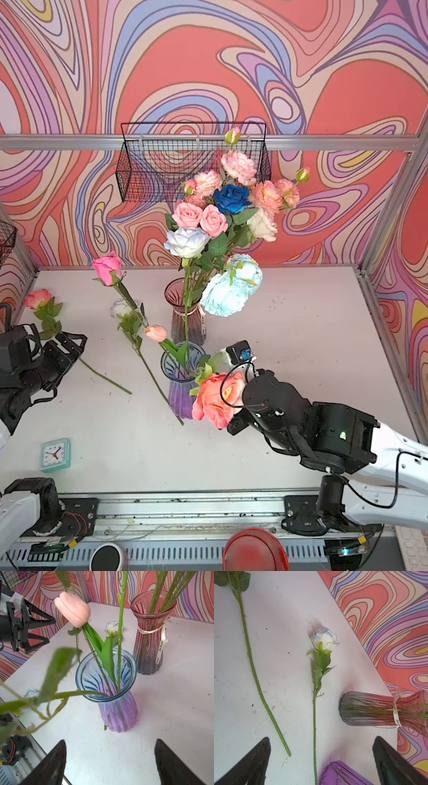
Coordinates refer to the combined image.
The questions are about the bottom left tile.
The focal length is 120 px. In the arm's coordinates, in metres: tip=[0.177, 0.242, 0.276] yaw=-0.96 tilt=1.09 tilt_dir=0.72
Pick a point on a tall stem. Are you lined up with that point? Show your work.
Tall stem: pixel (121, 617)
Spot straight below the gripper: (128, 761)
Offset right in the picture: about 0.023 m (as if seen from straight overhead; perspective puts the point's pixel left of the landing spot)
Offset up in the picture: about 0.140 m
Picture right, in the arm's axes = (cos(yaw), sin(yaw)) = (cos(-0.96), sin(-0.96)) = (0.574, -0.819)
Picture up, in the arm's axes = (-sin(yaw), cos(yaw)) = (0.819, 0.574)
Move = offset right * picture right + offset up * picture up = 0.023 * (0.574, -0.819) + 0.140 * (0.819, 0.574) = (0.128, 0.062) m
Goal = tip + move = (0.177, 0.242) + (0.128, 0.062) = (0.305, 0.304) m
Length of the move = sqrt(0.128^2 + 0.062^2) = 0.142 m
Lined up (within 0.02 m)? 0.142 >= 0.02, so no
